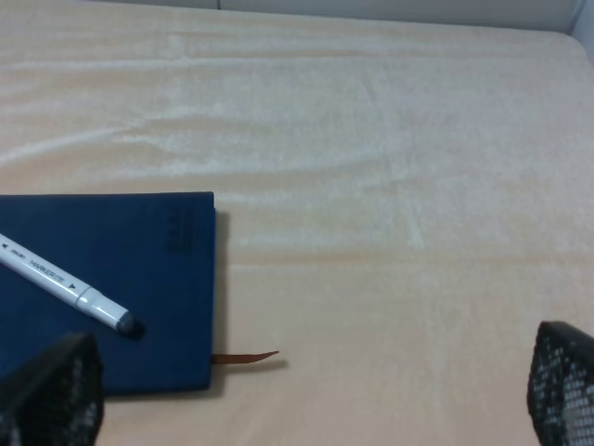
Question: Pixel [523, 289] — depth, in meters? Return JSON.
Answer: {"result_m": 0.426}

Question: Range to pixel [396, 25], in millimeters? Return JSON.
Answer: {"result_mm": 635}

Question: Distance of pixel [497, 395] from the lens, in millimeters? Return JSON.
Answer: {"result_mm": 372}

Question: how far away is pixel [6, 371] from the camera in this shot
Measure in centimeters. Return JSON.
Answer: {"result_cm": 34.7}

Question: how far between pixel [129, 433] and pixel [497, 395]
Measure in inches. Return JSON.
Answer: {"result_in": 9.2}

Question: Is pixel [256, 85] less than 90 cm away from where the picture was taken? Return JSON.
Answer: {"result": true}

